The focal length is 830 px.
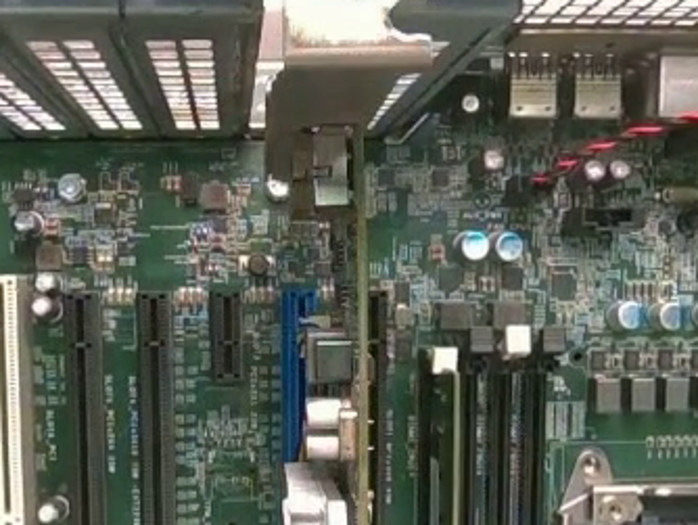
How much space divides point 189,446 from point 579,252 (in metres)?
0.128

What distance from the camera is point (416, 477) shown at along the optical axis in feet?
0.788

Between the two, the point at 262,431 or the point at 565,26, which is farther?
the point at 262,431

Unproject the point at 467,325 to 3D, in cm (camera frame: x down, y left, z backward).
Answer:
(1.8, -3.3, -23.9)

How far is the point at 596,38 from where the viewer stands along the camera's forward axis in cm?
21.9

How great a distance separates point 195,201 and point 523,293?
0.099 meters

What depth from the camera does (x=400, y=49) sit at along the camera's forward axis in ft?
0.416

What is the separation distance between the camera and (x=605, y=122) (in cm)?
24.4

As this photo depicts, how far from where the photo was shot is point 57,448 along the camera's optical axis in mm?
227

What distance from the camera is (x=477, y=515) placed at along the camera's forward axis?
0.242 metres

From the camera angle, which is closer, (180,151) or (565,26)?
(565,26)

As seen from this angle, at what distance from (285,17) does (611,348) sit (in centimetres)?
16.3

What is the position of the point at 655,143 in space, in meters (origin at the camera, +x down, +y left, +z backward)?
(-0.034, -0.088, -0.251)

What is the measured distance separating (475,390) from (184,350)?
85 mm

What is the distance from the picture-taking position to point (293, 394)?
231 millimetres

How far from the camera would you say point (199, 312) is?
0.235 metres

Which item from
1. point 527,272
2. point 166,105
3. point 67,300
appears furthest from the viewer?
point 527,272

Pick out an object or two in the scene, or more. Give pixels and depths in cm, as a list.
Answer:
- black connectors [155, 446]: 22.9 cm
